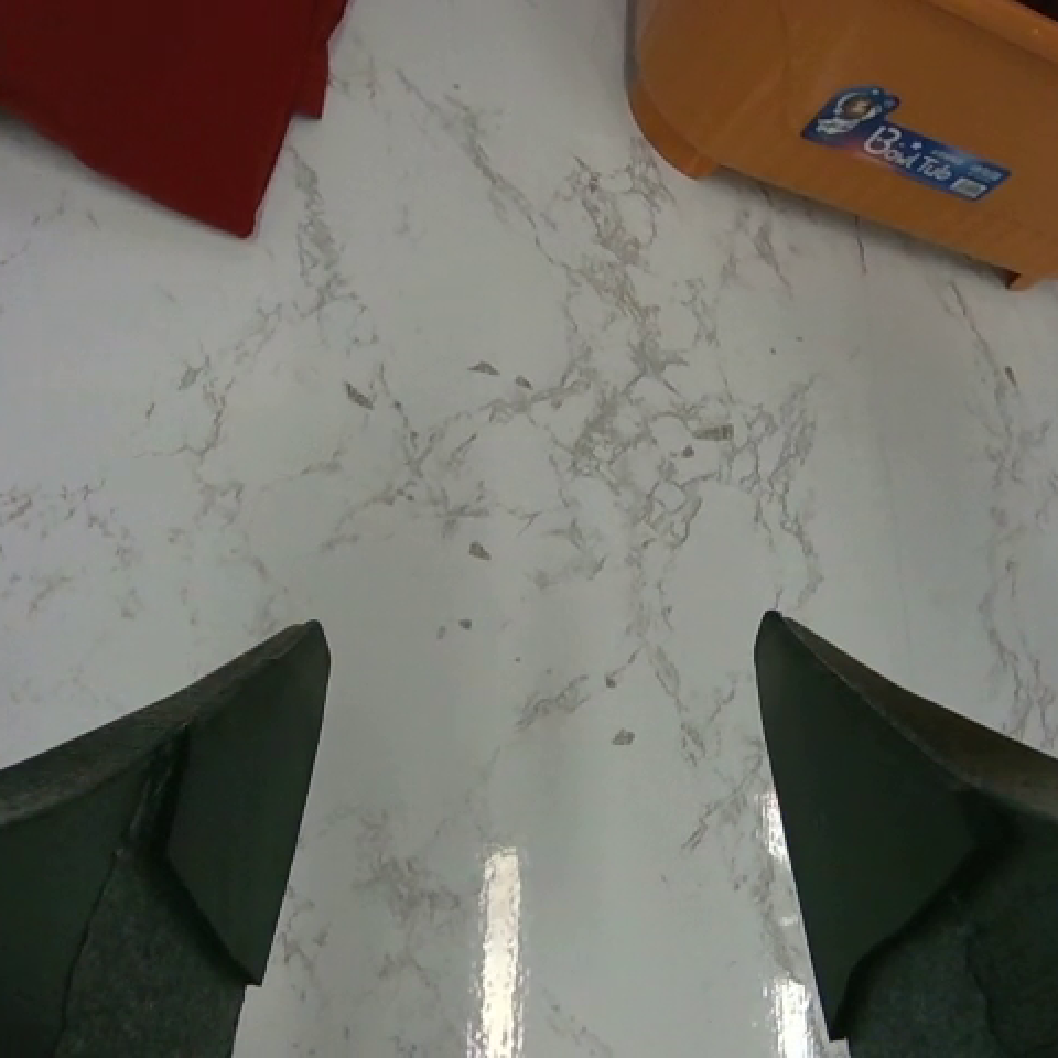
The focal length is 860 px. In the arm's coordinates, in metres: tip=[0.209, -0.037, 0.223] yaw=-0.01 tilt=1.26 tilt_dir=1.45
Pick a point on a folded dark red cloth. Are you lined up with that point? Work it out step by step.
Folded dark red cloth: at (117, 78)
Spot straight below the gripper: (356, 764)
Offset right in the picture ≈ -0.127 m
Offset up in the picture ≈ 0.269 m
Picture right, in the arm's axes = (cos(yaw), sin(yaw)) = (cos(-0.01), sin(-0.01)) = (1.000, -0.010)
Picture up, in the arm's axes = (-sin(yaw), cos(yaw)) = (0.010, 1.000)
Move = offset right × picture right + offset up × picture up = -0.127 × (1.000, -0.010) + 0.269 × (0.010, 1.000) = (-0.124, 0.270) m
New position = tip + move = (0.209, -0.037) + (-0.124, 0.270) = (0.085, 0.233) m
Distance to move = √((-0.124)² + 0.270²) = 0.297 m
Lined up (within 0.02 m)? 0.297 ≥ 0.02, so no
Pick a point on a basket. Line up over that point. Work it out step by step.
Basket: at (889, 100)
Spot straight below the gripper: (356, 764)
Offset right in the picture ≈ 0.219 m
Offset up in the picture ≈ 0.314 m
Picture right, in the arm's axes = (cos(yaw), sin(yaw)) = (cos(-0.01), sin(-0.01)) = (1.000, -0.010)
Picture up, in the arm's axes = (-sin(yaw), cos(yaw)) = (0.010, 1.000)
Move = offset right × picture right + offset up × picture up = 0.219 × (1.000, -0.010) + 0.314 × (0.010, 1.000) = (0.222, 0.312) m
New position = tip + move = (0.209, -0.037) + (0.222, 0.312) = (0.431, 0.275) m
Distance to move = √(0.222² + 0.312²) = 0.383 m
Lined up before moving (within 0.02 m)? 0.383 ≥ 0.02, so no
